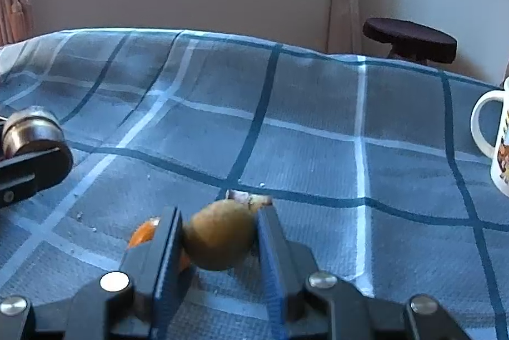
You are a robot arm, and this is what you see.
What does the small brown oval kiwi-like fruit at pixel (218, 237) measure across? 2.6 cm
How far off is the small brown oval kiwi-like fruit at pixel (218, 237) from whoever took this picture? 10.9 cm
